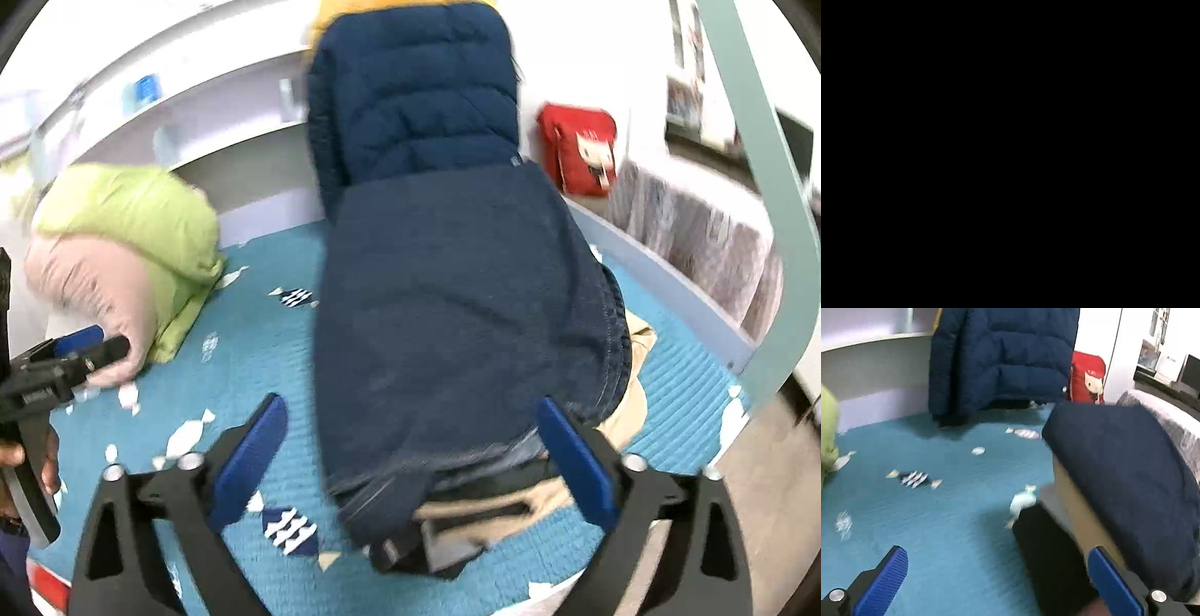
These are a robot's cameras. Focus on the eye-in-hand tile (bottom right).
Input: What depth would a depth sensor at the camera report for the teal candy-print sheet at [942, 541]? No need to be exact. Don't use digits.
Output: four hundred fifty-six millimetres
Input: distance from camera to the spot at [919, 406]? No need to be exact. Don't use digits.
Output: nine hundred seventy millimetres
Input: I need the actual distance from the teal candy-print sheet at [942, 541] to the spot at [1179, 506], not the on-screen one. No need to be exact. Don't use digits.
Output: four hundred fifty-eight millimetres
Input: How far into the scene is the spot at [832, 394], counting from the camera? No need to be exact. Don't use digits.
Output: six hundred eighty-four millimetres
Input: From where this photo was taken, how far away is the spot at [1038, 535]? No need to be exact. Don't use digits.
Output: three hundred eighty millimetres
